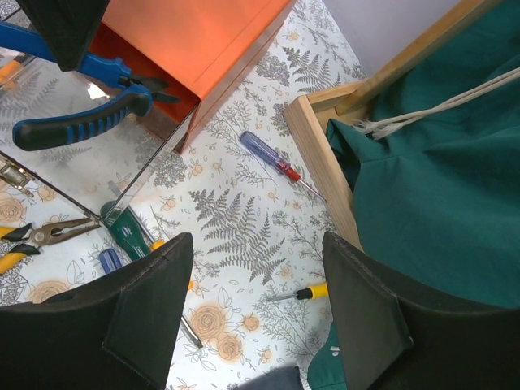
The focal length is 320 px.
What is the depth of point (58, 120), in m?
0.18
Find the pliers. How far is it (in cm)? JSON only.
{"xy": [31, 239], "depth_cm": 33.1}
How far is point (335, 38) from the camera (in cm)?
58.2
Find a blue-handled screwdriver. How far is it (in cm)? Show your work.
Location: (249, 140)
Opposite edges: (241, 134), (326, 201)
Apparent size = sqrt((326 - 241)^2 + (201 - 134)^2) = 108 px
True size ≈ 16.0 cm
Distance from the camera = focal length * true size / apparent size = 320 * 16.0 / 108 = 47.4 cm
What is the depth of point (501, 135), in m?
0.27
